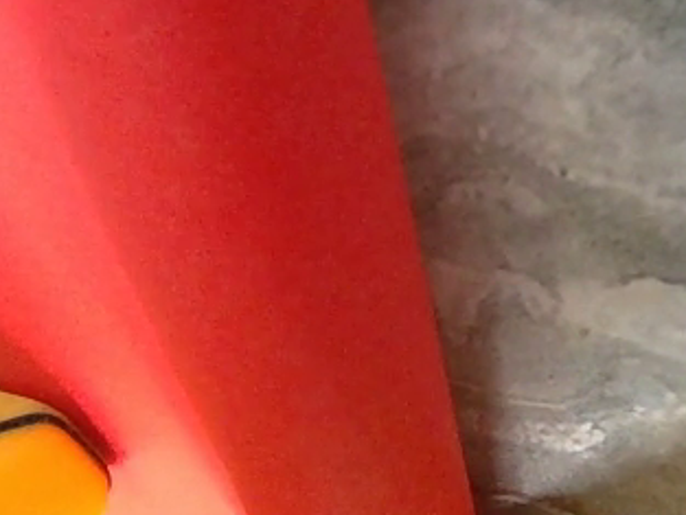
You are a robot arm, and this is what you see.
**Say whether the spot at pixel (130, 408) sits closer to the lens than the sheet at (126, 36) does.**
No.

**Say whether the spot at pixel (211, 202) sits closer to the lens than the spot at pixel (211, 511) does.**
Yes.

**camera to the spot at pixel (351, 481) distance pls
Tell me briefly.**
Approximately 0.061 m.

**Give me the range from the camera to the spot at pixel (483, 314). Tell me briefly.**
Close to 0.058 m.

